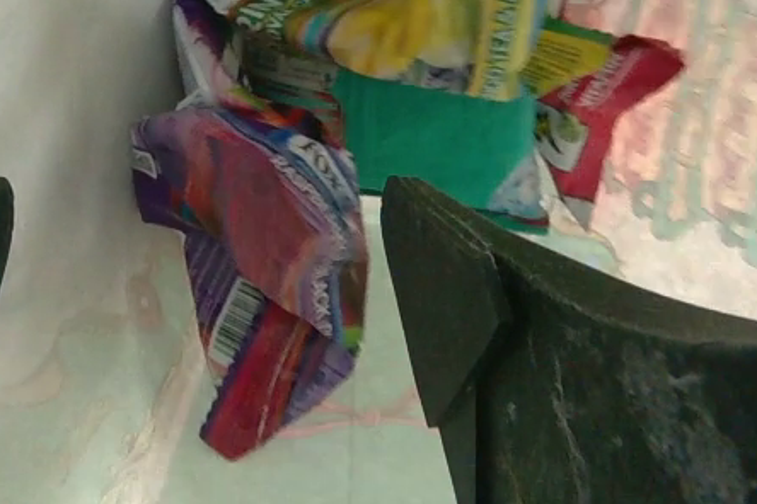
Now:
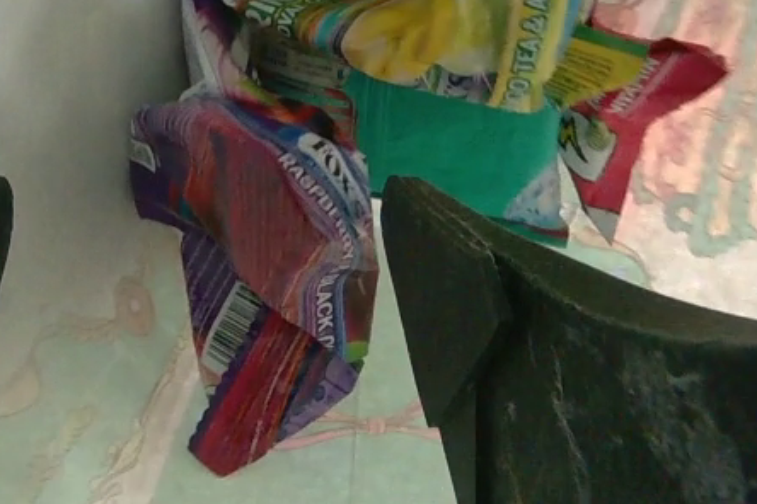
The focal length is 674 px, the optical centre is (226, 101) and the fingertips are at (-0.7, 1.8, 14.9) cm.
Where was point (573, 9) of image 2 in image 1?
[541, 1]
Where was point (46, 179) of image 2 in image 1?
[59, 186]
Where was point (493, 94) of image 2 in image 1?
[471, 84]
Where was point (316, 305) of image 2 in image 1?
[313, 295]
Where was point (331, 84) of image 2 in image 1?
[319, 87]
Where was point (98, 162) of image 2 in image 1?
[103, 170]
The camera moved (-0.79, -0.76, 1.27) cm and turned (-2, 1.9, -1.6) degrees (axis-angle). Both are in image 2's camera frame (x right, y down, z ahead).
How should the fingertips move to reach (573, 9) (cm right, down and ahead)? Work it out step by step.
Same point in image 1: (541, 1)
Lens distortion: small
Corrected for the turn = (541, 1) rotated by (2, -1.9, 1.6) degrees = (519, -13)
Shift in x = 519 - 573 = -54 px
Pixels from centre = 519 - 226 = 293 px
Depth = (focal length × move right - pixels from centre × move ahead) / shift = (674 × (-0.79) - 293 × 1.27) / (-54) = (-532.46 - 372.11) / (-54) = -904.57 / (-54) = 16.8 cm
Right of the camera = (x - centre x) × depth / focal length = (573 - 226) × 16.8 / 674 = 8.6 cm
Down from the camera = (y - centre y) × depth / focal length = (9 - 101) × 16.8 / 674 = -2.3 cm
Offset = (right, down, depth) - fingertips = (8.6, -2.3, 16.8) - (-0.7, 1.8, 14.9) = (9.3, -4.1, 1.9) cm
If I closed now, would that point be between the fingertips? no
